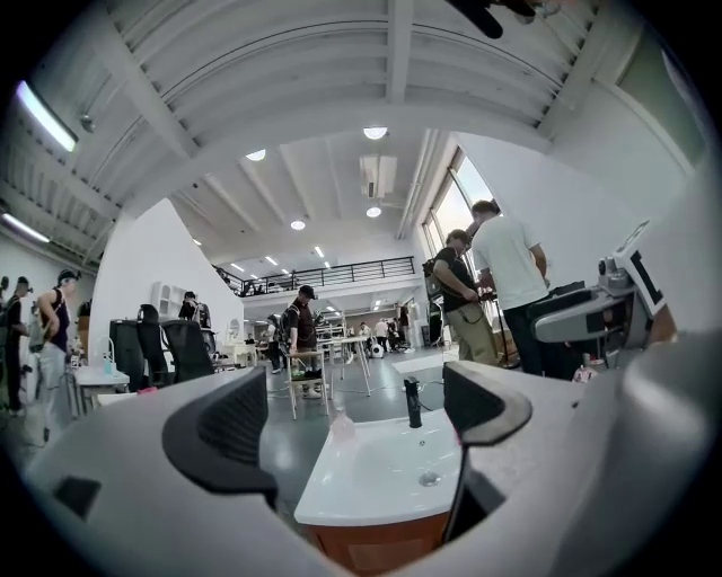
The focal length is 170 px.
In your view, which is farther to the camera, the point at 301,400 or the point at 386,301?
the point at 386,301

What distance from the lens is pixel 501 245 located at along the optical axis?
1.002 m

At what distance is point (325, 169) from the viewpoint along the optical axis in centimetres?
495.0

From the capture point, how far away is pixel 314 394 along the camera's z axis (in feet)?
6.983

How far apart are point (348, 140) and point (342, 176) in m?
1.307

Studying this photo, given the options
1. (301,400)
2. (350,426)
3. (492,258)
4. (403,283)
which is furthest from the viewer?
(403,283)

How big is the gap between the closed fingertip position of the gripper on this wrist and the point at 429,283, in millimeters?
1650

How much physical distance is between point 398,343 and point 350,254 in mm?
4054

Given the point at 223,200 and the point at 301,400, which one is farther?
the point at 223,200

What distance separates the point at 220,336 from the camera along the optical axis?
140.77 inches

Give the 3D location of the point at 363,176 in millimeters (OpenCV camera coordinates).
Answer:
(205, -3258, 4595)

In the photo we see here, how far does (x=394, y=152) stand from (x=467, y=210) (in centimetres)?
277.9

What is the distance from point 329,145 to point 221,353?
6.317 metres

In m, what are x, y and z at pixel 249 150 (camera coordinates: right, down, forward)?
(-0.922, -1.159, 1.089)

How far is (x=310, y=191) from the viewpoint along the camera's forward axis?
5.715 meters

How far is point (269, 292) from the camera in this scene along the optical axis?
22.110 ft

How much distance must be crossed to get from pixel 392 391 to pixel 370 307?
19.214 ft

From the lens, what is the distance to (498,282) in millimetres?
1059

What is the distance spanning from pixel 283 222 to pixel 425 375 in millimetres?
7555

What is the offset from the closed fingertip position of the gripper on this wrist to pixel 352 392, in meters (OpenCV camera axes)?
(-0.072, 1.490, 2.065)

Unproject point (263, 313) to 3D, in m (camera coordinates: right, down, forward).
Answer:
(-3.811, 1.199, 6.368)

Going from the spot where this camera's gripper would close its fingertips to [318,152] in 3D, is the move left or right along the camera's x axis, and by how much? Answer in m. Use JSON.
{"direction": "left", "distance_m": 1.171}

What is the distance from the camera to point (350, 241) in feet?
23.355

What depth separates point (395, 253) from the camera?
7.123 meters

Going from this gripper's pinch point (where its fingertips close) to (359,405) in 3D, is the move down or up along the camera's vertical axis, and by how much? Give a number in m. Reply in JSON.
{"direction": "down", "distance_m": 1.348}

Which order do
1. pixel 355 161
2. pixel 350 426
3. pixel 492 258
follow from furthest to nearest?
pixel 355 161 > pixel 492 258 > pixel 350 426

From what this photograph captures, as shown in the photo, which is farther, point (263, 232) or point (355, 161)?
point (263, 232)
